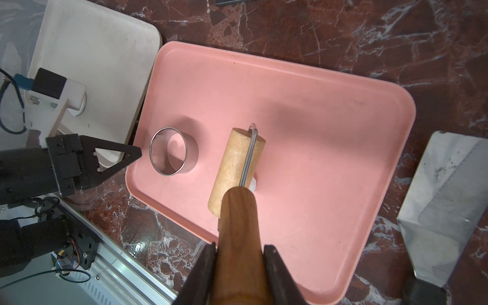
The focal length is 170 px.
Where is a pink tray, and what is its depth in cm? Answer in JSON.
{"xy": [334, 121], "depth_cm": 22.2}
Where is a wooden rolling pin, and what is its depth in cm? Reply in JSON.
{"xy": [229, 173], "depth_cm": 17.5}
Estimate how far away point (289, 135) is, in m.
0.24
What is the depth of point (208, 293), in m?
0.06
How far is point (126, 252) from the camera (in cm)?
33.8
